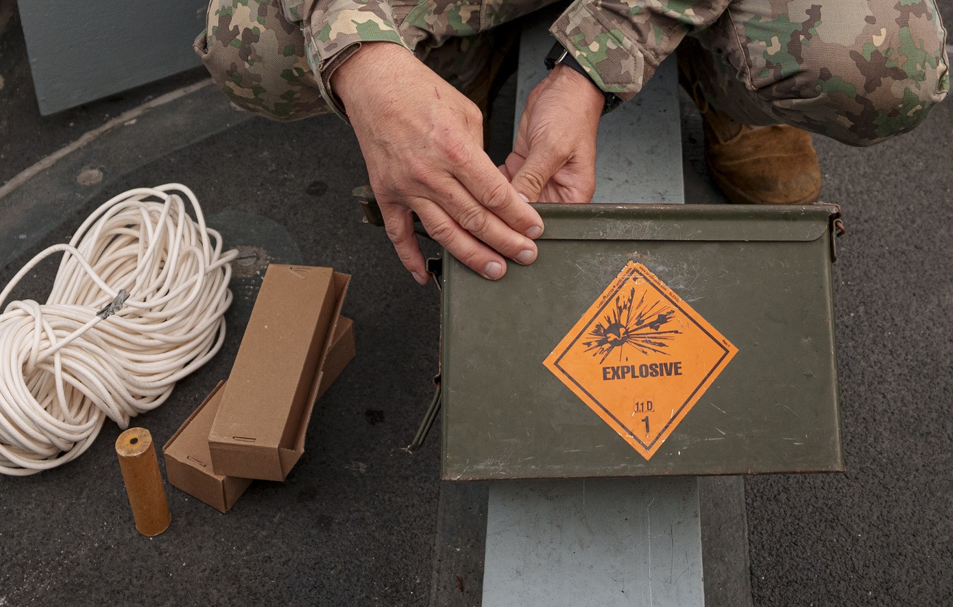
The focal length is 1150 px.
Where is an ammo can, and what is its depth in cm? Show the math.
Location: (646, 347)
Edge pixels: (443, 378), (832, 318)
Size in the image = √((832 - 443)² + (378 - 318)²) = 394 px
Real size ≈ 28.0 cm
Distance = focal length · real size / size in the image = 1150 · 28.0 / 394 = 81.7 cm
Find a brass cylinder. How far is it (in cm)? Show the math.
Location: (143, 481)
Edge pixels: (131, 428), (156, 535)
Size in the image = √((156 - 131)² + (535 - 428)²) = 110 px
Real size ≈ 9.0 cm
Distance = focal length · real size / size in the image = 1150 · 9.0 / 110 = 94.1 cm
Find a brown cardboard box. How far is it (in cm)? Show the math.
Location: (275, 372)
Edge pixels: (241, 475), (312, 268)
Size in the image = √((312 - 241)² + (475 - 268)²) = 219 px
Real size ≈ 18.9 cm
Distance = focal length · real size / size in the image = 1150 · 18.9 / 219 = 99.2 cm
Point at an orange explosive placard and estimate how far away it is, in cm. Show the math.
Location: (640, 359)
Edge pixels: (631, 261), (650, 457)
Size in the image = √((650 - 631)² + (457 - 261)²) = 197 px
Real size ≈ 14.0 cm
Distance = focal length · real size / size in the image = 1150 · 14.0 / 197 = 81.7 cm
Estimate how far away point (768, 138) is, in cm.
113.8
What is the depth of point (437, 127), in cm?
82.0
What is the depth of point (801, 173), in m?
1.145
